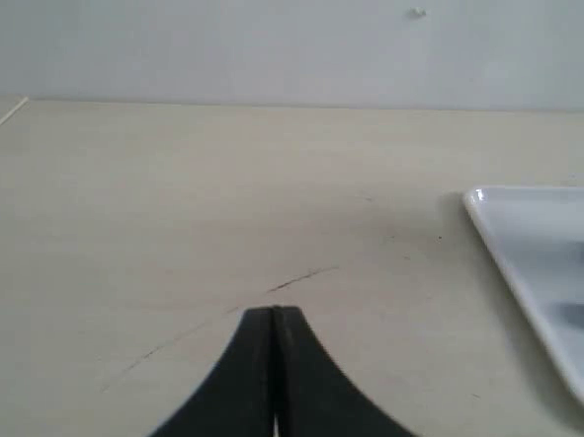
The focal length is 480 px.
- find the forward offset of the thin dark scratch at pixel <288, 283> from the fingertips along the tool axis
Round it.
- 24 centimeters
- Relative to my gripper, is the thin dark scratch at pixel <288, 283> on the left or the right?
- right
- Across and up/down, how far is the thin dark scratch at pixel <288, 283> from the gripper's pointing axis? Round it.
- right: 2 centimeters, down: 12 centimeters
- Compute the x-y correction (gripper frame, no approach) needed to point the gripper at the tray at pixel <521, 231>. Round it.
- right: 23 centimeters, down: 10 centimeters
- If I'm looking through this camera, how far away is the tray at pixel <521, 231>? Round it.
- 44 centimeters
